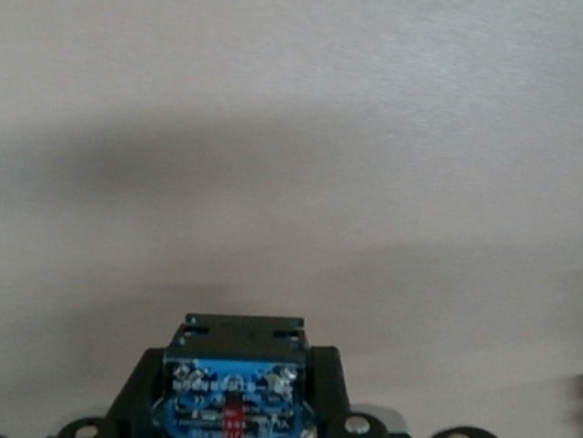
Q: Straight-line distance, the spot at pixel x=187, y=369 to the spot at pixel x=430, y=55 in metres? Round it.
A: 0.13 m
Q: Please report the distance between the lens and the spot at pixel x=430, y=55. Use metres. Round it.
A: 0.20 m
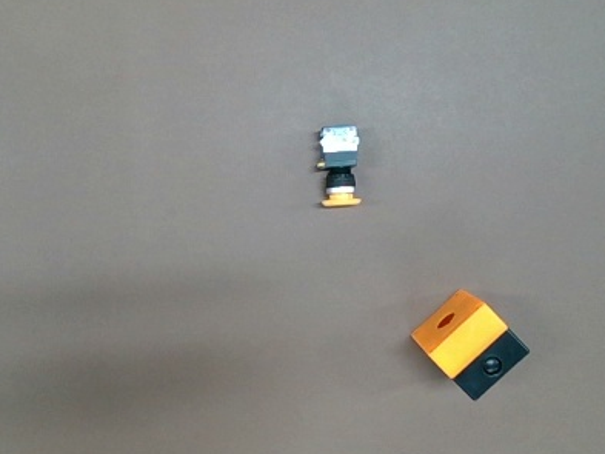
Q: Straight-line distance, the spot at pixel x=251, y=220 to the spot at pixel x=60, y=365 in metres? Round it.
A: 0.26 m
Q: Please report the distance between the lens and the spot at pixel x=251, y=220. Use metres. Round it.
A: 0.61 m
